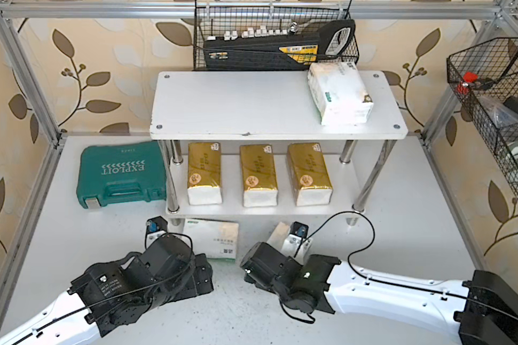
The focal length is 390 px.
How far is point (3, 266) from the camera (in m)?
1.010
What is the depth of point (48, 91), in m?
1.147
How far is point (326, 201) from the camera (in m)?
0.973
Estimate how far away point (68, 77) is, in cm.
111.0
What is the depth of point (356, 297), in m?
0.551
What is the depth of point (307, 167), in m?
0.969
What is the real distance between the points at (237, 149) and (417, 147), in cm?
59.0
